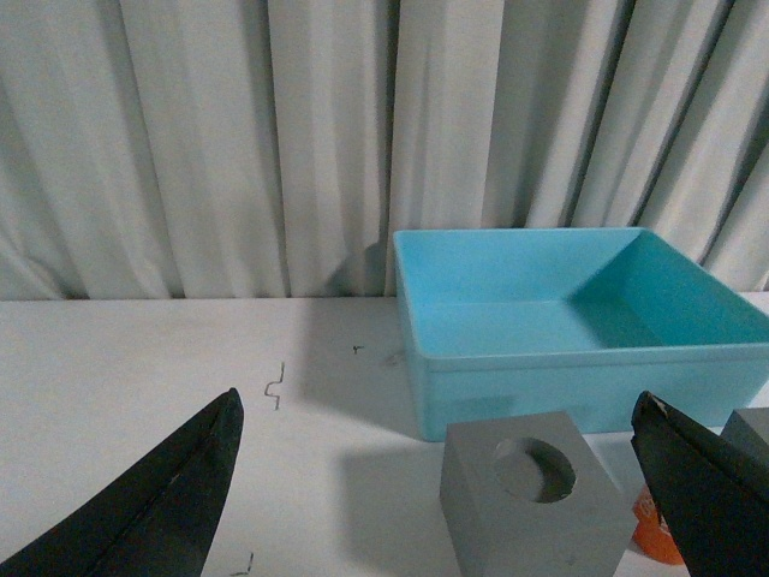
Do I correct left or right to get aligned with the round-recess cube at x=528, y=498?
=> The round-recess cube at x=528, y=498? right.
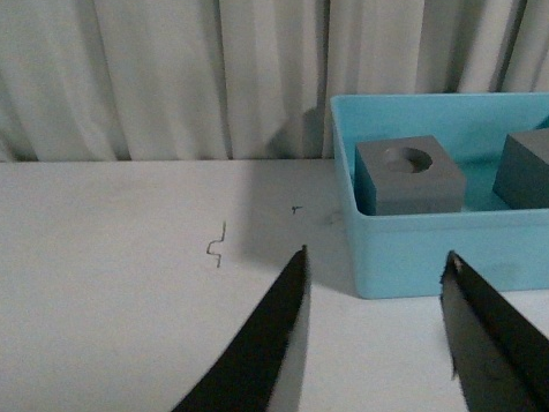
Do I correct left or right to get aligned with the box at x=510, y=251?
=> The box at x=510, y=251? right.
